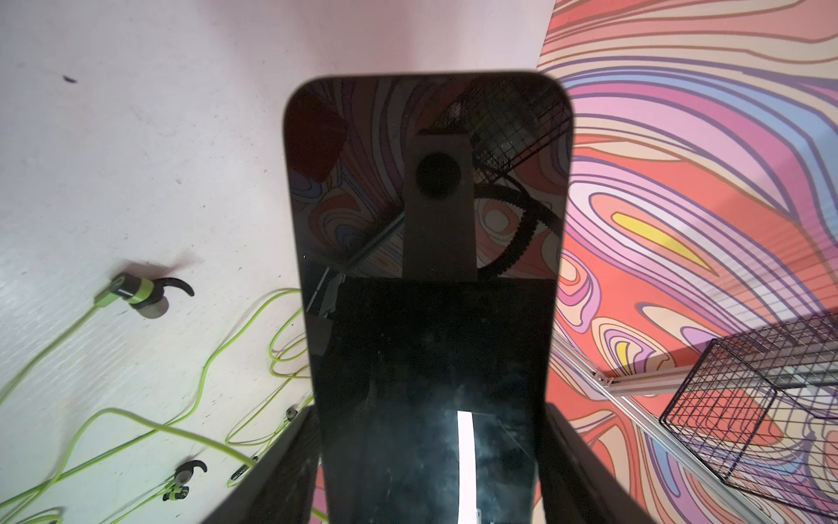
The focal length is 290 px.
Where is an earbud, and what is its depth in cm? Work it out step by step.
Pixel: (141, 291)
Opposite edges: (142, 315), (146, 279)
Size in the image = sqrt((146 - 142)^2 + (315 - 279)^2) = 36 px
Real size ≈ 1.7 cm
Distance = focal length * real size / size in the image = 290 * 1.7 / 36 = 13.7 cm
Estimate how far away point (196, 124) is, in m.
0.128
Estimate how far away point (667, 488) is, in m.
0.694
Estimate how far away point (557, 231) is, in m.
0.076
